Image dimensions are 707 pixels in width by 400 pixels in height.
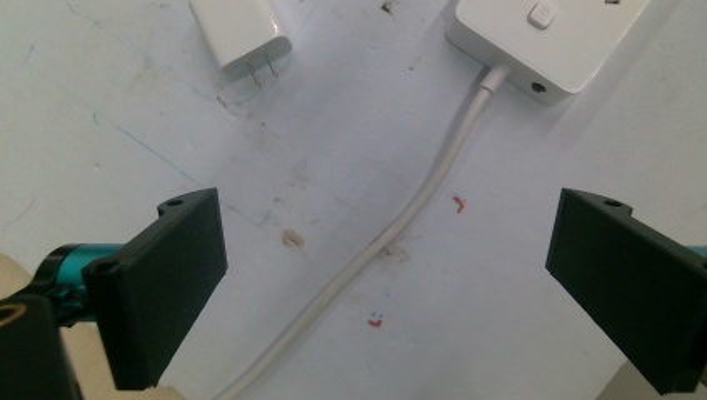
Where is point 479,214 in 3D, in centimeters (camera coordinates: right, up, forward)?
(8.2, -0.9, 23.6)

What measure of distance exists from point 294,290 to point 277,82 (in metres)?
0.143

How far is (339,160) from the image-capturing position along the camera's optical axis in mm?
243

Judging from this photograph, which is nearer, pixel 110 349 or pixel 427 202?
pixel 110 349

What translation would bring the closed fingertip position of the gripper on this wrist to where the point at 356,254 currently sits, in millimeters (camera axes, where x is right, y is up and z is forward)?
(-8, -29, 130)

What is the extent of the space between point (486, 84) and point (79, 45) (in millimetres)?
283

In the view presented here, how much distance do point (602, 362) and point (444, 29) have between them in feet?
0.783

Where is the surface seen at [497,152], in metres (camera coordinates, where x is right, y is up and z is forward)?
(0.093, 0.031, 0.234)

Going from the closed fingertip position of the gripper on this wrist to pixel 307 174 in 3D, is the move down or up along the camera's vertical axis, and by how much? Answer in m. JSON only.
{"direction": "up", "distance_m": 0.025}

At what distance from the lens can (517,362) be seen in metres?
0.236

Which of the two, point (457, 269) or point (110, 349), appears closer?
point (110, 349)

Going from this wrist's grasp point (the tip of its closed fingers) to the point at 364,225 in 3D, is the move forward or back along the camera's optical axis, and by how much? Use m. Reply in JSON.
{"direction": "forward", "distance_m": 0.129}

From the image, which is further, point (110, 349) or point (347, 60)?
point (347, 60)

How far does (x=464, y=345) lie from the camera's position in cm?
23.9

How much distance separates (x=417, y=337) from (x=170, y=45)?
0.863 feet

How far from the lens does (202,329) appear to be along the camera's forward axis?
10.03 inches

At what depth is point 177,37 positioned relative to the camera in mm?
251

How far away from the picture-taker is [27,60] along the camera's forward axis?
261mm

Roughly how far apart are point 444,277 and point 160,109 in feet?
0.746

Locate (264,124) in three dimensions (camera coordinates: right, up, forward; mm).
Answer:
(-61, 52, 247)

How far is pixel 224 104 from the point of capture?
0.249 metres

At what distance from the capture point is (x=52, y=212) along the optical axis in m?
0.263

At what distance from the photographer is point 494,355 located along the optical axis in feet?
0.778

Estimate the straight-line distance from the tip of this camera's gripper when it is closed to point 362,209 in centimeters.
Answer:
12.9

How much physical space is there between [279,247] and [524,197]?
16.5 centimetres
